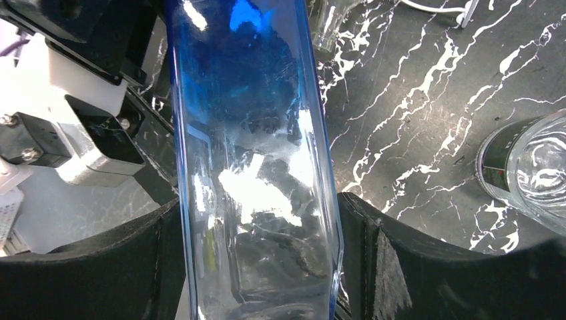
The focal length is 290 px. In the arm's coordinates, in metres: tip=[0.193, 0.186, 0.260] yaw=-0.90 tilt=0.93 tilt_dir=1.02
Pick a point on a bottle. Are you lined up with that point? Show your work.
Bottle: at (262, 231)
Spot straight below the gripper: (268, 197)
Error right in the picture ≈ 0.019 m, after correcting for the viewing angle (in raw pixels, the point is left of the landing spot)
Error up in the picture ≈ -0.005 m
Picture right, in the arm's axes = (cos(yaw), sin(yaw)) = (cos(-0.90), sin(-0.90)) = (0.622, -0.783)
Picture up, in the arm's axes = (-sin(yaw), cos(yaw)) = (0.783, 0.622)
Move = error right × picture right + error up × picture up = 0.019 × (0.622, -0.783) + (-0.005) × (0.783, 0.622) = (0.008, -0.018) m
Goal = tip + move = (0.193, 0.186) + (0.008, -0.018) = (0.201, 0.168) m
Distance to move = √(0.008² + (-0.018)²) = 0.01970 m
Lined up (within 0.02 m)? 0.01970 < 0.02, so yes
